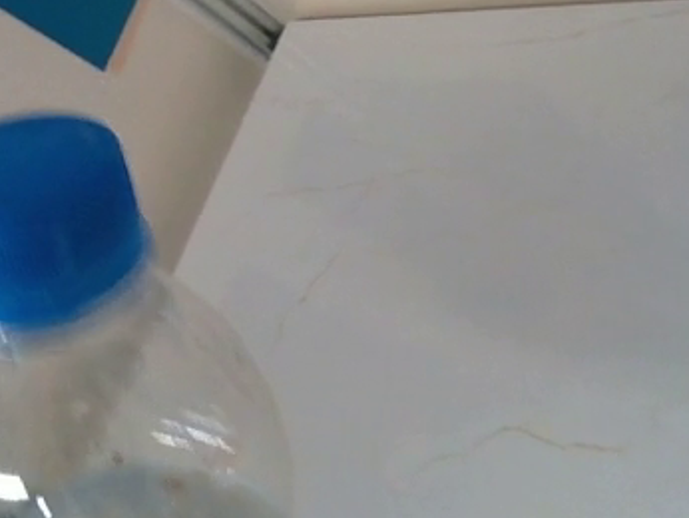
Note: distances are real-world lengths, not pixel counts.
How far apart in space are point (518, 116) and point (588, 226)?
108mm

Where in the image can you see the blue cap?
(24, 216)

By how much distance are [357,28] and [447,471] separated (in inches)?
16.31

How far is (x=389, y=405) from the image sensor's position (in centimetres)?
54.3

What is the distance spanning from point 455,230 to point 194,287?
286 millimetres

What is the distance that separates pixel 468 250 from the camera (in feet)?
1.80

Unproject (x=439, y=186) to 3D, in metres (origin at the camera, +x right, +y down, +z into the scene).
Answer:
(0.068, -0.053, 0.589)

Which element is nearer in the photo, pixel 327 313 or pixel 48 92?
pixel 327 313

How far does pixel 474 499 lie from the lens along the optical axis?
476 mm

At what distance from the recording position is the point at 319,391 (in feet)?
1.93

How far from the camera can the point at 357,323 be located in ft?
1.94

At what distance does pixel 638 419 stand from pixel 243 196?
42.4 centimetres

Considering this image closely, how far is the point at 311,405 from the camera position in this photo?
588 mm

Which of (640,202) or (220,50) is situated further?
(220,50)

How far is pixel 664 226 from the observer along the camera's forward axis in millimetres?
469

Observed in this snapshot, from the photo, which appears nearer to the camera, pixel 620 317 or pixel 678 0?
pixel 620 317

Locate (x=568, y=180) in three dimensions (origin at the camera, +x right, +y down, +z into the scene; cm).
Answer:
(14.2, -5.0, 52.1)

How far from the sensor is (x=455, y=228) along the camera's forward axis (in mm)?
565
